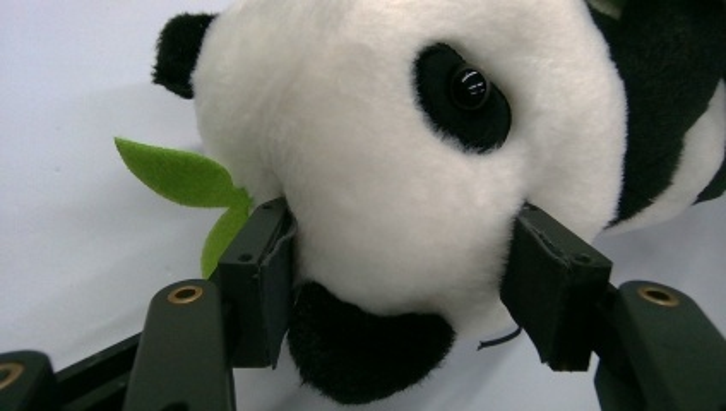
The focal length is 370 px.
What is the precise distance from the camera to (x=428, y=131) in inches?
3.26

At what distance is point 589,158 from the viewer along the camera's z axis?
0.087 metres

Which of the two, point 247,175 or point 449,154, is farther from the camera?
point 247,175

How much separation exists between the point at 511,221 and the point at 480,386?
0.286 ft

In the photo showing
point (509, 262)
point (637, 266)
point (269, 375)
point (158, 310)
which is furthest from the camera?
point (637, 266)

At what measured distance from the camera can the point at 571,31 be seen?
82 mm

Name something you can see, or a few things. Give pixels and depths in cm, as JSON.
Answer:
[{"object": "green felt leaf", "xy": [175, 172], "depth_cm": 10.4}]

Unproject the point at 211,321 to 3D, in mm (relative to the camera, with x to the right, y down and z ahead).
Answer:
(-24, 19, 60)

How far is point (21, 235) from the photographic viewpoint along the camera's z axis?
4.82 inches

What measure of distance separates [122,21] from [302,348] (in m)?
0.204

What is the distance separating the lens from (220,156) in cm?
10.3

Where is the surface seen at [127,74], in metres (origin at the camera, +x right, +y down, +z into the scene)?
(-0.112, -0.062, 0.175)

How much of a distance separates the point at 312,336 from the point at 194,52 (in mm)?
83

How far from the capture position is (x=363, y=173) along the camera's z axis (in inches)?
3.07

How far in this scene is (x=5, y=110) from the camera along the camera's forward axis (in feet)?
0.477

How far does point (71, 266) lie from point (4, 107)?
7.8 cm

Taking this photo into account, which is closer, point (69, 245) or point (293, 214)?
point (293, 214)

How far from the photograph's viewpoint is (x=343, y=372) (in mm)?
82
